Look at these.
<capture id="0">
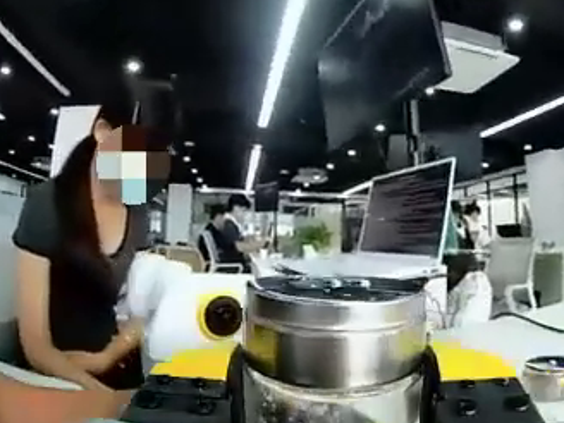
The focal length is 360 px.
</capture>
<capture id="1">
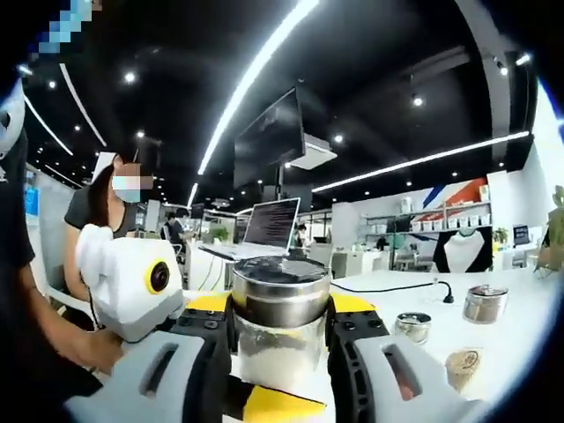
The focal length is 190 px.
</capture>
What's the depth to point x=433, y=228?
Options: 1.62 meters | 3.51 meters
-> 3.51 meters
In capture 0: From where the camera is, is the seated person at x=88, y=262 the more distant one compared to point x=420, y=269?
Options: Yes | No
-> No
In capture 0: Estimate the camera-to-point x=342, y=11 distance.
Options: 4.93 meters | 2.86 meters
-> 2.86 meters
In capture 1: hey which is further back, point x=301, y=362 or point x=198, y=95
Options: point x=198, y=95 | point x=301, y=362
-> point x=198, y=95
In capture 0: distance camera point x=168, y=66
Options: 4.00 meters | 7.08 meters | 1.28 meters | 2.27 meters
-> 4.00 meters
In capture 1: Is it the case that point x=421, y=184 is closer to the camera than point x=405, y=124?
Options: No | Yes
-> No
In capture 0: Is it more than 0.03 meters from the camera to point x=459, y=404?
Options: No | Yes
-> Yes
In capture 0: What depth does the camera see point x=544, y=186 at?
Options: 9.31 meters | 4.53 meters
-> 4.53 meters
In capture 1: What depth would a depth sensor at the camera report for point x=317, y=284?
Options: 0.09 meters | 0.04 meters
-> 0.09 meters
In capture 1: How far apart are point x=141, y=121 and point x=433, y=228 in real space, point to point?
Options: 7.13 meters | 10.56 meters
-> 7.13 meters
